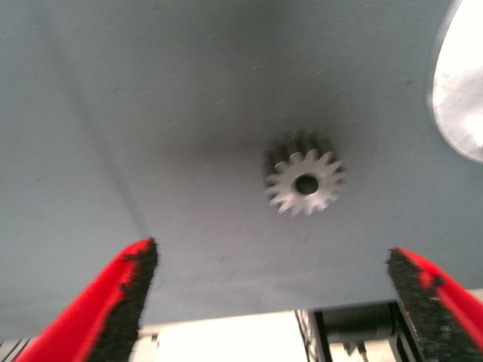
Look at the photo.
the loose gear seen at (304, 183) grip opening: 3.7 cm
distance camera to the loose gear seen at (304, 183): 15.4 cm
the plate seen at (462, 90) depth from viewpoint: 14.4 cm
